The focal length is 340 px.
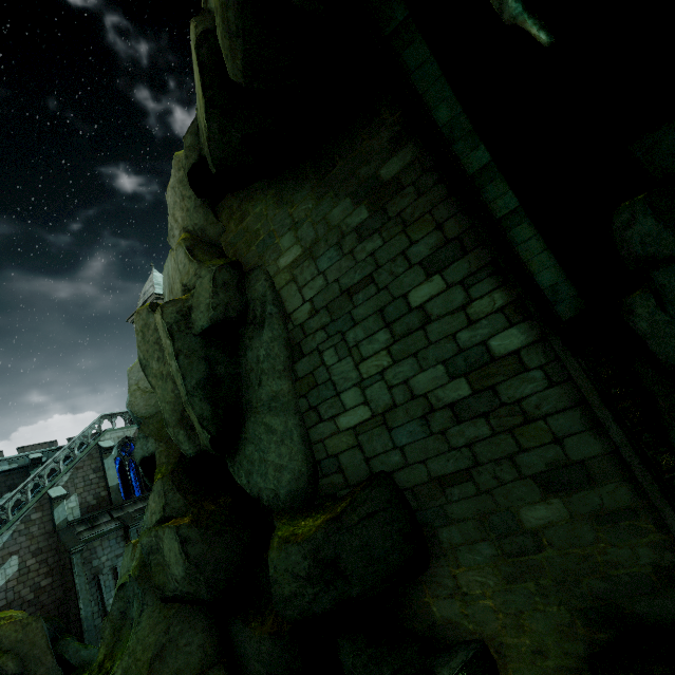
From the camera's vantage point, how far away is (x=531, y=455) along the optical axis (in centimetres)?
641

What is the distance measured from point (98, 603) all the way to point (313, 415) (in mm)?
21380

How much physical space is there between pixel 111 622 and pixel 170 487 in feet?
16.0

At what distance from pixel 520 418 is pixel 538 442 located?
497mm

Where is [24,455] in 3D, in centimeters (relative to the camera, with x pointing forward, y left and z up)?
(2260, 2089, -788)

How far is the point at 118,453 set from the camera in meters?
25.0

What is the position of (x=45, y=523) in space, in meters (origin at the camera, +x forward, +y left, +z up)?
(20.20, 17.40, -11.07)

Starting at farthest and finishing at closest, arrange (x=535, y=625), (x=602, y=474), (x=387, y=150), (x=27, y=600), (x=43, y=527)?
(x=43, y=527) > (x=27, y=600) > (x=387, y=150) > (x=535, y=625) > (x=602, y=474)

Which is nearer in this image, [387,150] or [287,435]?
[387,150]

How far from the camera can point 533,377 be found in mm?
6425

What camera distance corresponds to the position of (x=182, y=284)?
10.7m

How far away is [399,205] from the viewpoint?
794 cm

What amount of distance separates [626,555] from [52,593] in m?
27.0

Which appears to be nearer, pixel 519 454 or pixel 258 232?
pixel 519 454

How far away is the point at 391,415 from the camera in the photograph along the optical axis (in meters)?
7.92

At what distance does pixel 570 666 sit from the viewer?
601cm

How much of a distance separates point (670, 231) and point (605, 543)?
5123 mm

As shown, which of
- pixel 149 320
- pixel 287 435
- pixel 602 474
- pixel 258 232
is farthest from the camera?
pixel 149 320

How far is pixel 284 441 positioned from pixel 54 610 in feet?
69.1

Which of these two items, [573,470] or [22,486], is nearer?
[573,470]

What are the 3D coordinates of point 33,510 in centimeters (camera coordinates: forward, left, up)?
(2005, 1803, -1024)

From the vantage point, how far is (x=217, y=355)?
1007cm

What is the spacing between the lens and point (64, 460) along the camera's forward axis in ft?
80.0
